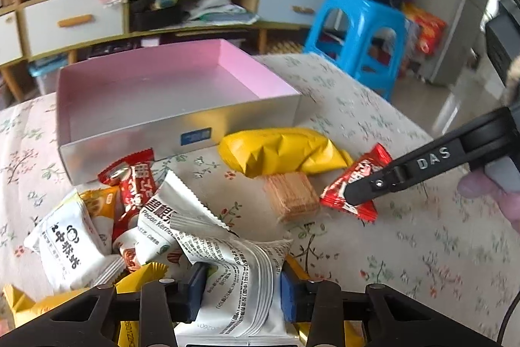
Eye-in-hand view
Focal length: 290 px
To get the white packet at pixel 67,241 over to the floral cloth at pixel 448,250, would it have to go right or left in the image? right
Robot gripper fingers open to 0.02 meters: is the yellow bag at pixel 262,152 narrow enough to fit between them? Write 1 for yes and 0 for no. 0
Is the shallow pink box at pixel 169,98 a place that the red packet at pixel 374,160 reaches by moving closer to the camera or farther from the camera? farther
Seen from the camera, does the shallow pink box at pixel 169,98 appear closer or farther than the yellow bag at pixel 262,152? farther
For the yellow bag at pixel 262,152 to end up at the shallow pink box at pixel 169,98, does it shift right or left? left
